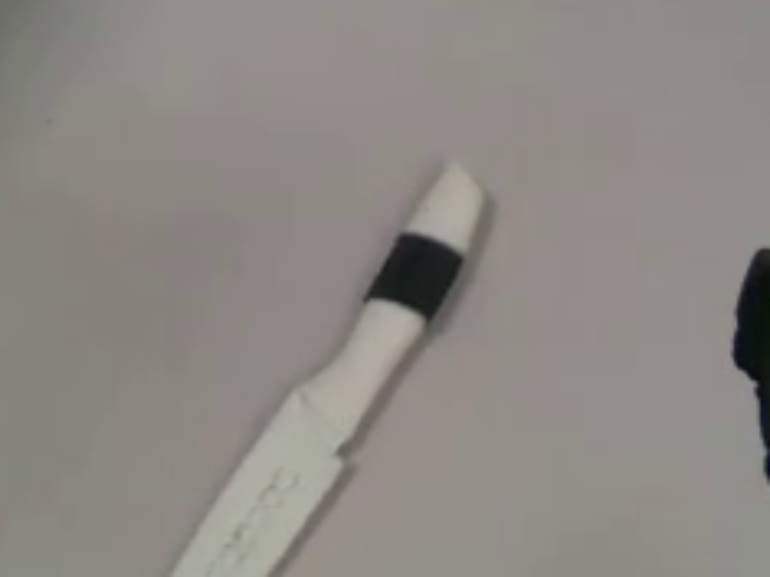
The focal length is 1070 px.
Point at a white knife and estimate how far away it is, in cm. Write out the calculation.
Pixel: (286, 473)
Edges: (267, 429), (337, 477)
Apparent size = √((337 - 267)² + (477 - 429)²) = 85 px
True size ≈ 2.8 cm
Distance from the camera = focal length · true size / apparent size = 1070 · 2.8 / 85 = 35.2 cm
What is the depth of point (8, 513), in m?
0.363
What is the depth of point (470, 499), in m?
0.332
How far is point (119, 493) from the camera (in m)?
0.357
